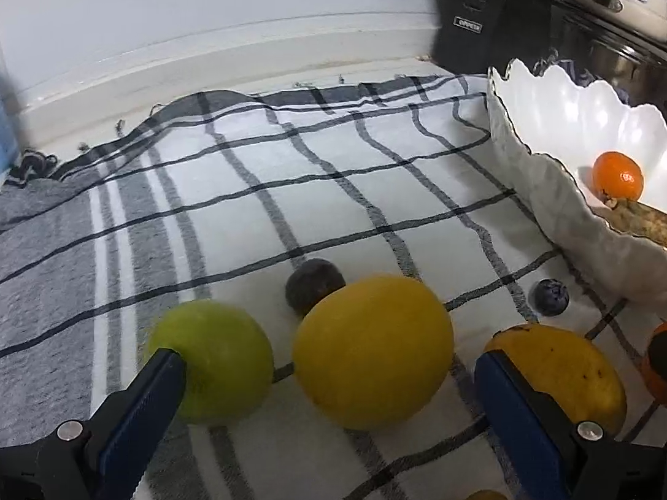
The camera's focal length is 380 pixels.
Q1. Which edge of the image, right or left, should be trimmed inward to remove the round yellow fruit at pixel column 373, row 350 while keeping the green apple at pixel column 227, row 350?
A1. right

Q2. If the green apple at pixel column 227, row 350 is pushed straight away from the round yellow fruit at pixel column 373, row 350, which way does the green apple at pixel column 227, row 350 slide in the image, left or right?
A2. left

